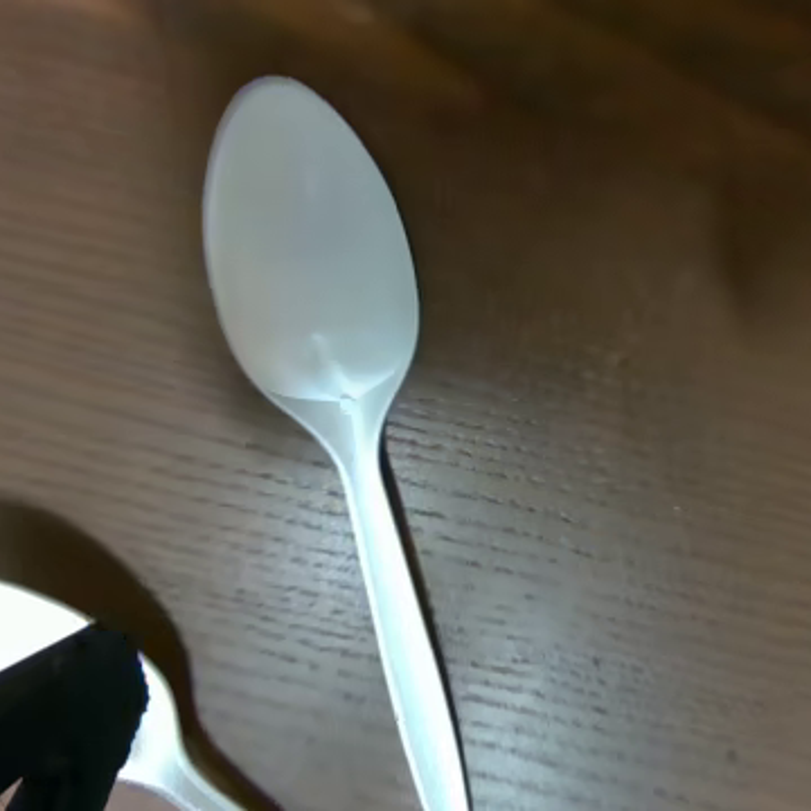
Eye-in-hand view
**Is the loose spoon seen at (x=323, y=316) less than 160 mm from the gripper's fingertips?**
Yes

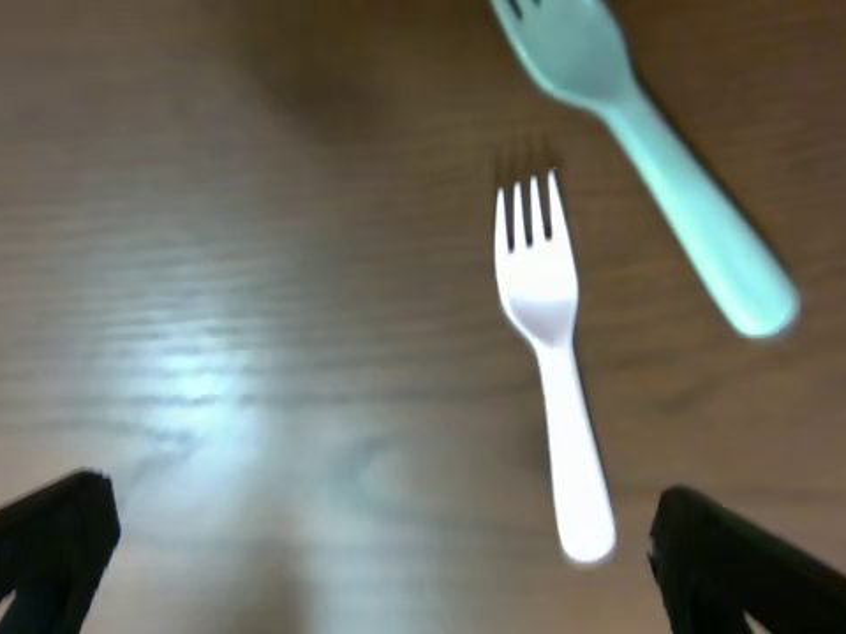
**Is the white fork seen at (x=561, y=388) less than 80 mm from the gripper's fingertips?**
No

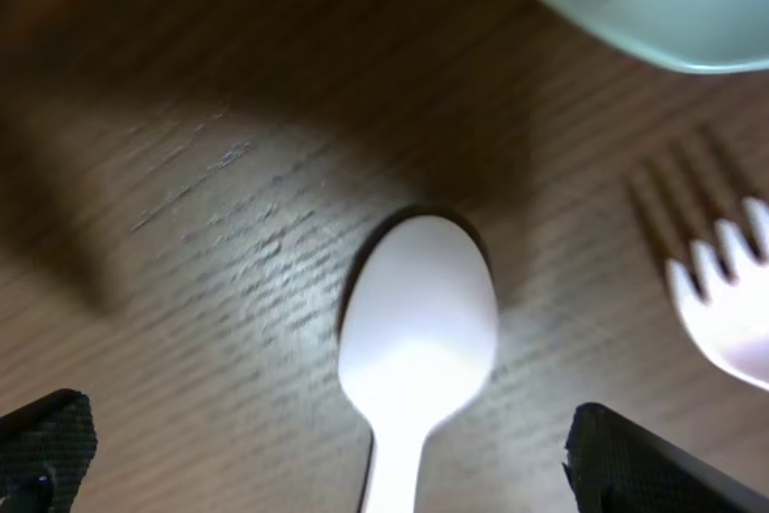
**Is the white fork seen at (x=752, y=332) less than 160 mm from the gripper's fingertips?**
Yes

